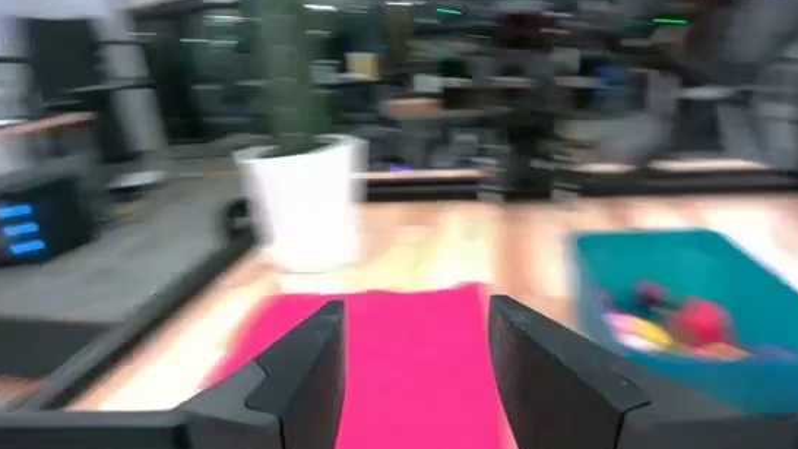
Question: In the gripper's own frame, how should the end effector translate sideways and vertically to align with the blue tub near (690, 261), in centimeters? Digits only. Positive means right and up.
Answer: (27.1, -10.8)

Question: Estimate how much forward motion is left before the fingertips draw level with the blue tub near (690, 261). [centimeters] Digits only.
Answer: 28.8

